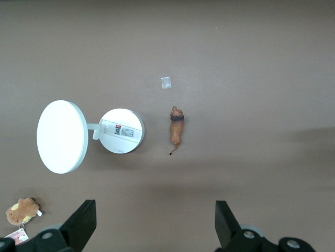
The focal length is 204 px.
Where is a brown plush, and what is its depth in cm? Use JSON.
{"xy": [22, 210], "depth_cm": 55.7}
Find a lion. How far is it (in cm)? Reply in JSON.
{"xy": [177, 131], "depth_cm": 49.5}
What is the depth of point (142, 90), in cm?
55.0
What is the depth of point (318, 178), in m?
0.53
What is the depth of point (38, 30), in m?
0.56
